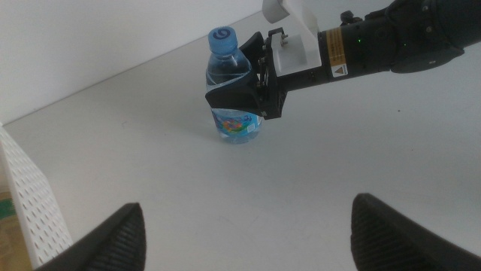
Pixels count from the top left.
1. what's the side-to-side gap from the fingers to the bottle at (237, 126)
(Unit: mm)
left by 7
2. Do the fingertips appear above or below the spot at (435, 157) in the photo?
below
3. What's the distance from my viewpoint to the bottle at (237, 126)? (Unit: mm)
430
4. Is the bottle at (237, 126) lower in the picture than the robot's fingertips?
no
